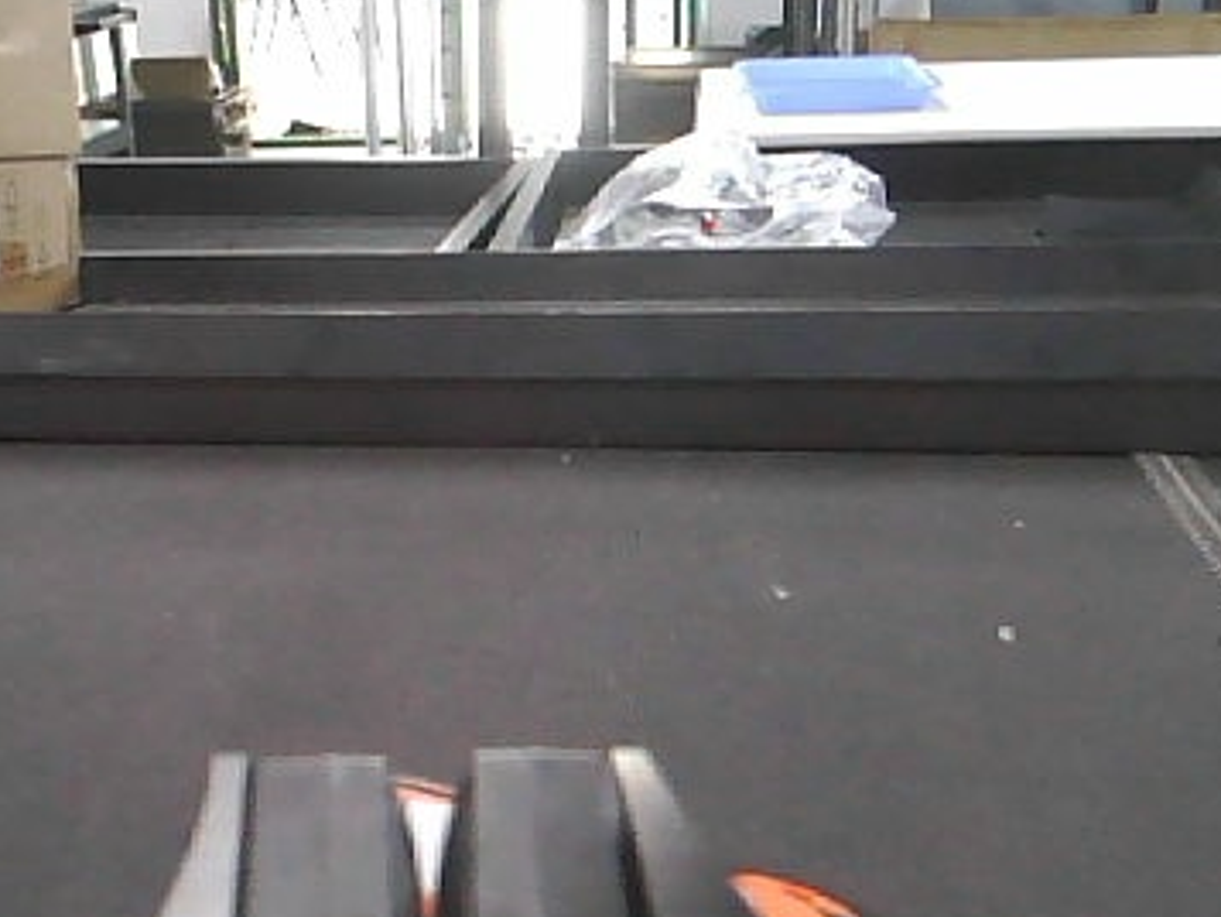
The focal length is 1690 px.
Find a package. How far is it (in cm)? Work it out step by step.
Position in the image: (692, 193)
Opposite edges: (603, 191), (884, 191)
Apparent size = 884 − 603 = 281 px
Actual size ≈ 27.2 cm
Depth = focal length × actual size / apparent size = 1690 × 27.2 / 281 = 163.6 cm
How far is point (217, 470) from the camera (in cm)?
92.5
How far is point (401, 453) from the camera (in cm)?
93.2
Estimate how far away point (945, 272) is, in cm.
113.3
